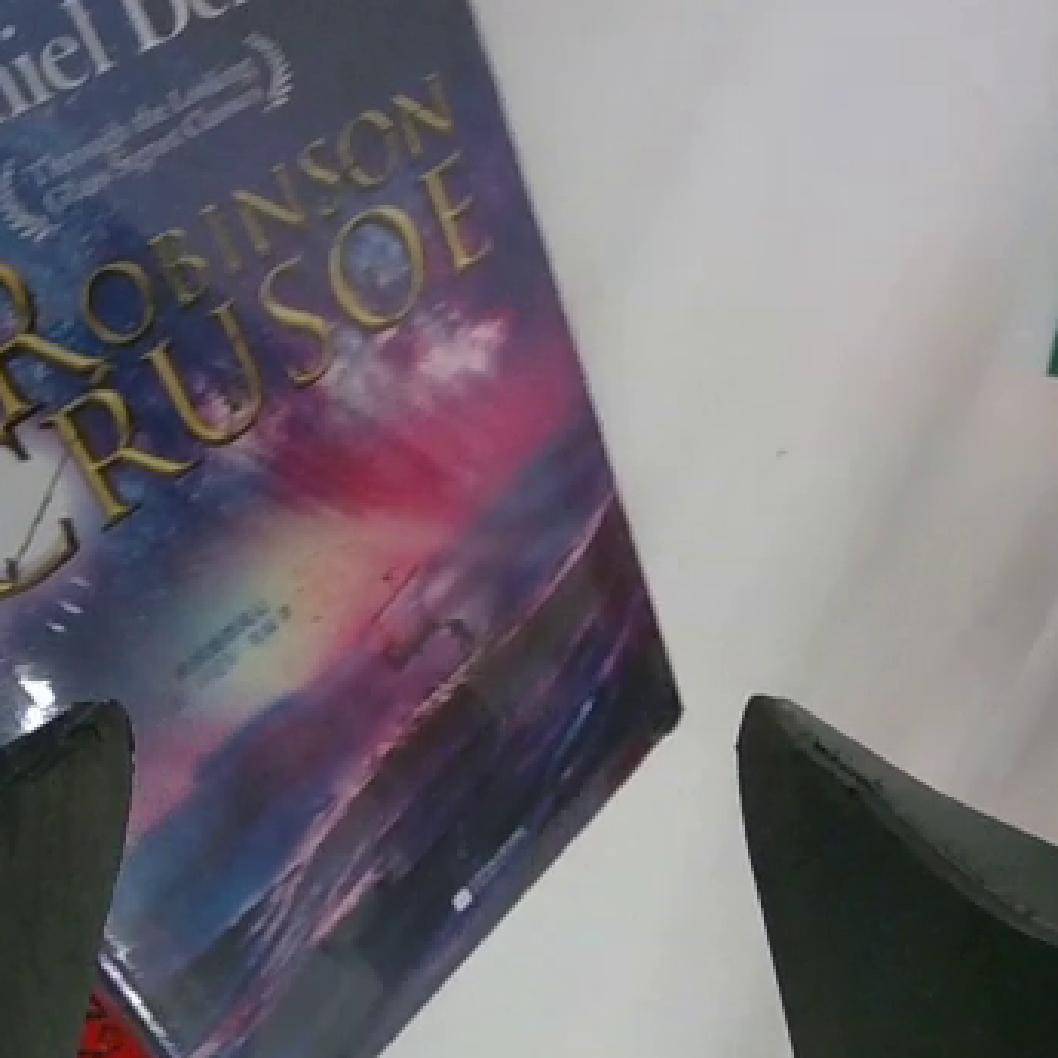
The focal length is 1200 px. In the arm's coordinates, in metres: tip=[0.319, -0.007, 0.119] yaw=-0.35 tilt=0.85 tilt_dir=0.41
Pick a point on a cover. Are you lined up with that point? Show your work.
Cover: at (78, 277)
Where the gripper would land if it went straight down: (175, 594)
Gap right in the picture ≈ -0.010 m
Gap up in the picture ≈ 0.052 m
Picture right, in the arm's axes = (cos(yaw), sin(yaw)) = (cos(-0.35), sin(-0.35)) = (0.939, -0.343)
Picture up, in the arm's axes = (-sin(yaw), cos(yaw)) = (0.343, 0.939)
Move = gap right × picture right + gap up × picture up = -0.010 × (0.939, -0.343) + 0.052 × (0.343, 0.939) = (0.008, 0.052) m
New position = tip + move = (0.319, -0.007) + (0.008, 0.052) = (0.327, 0.045) m
Distance to move = √(0.008² + 0.052²) = 0.053 m
Lined up (within 0.02 m)? 0.053 ≥ 0.02, so no
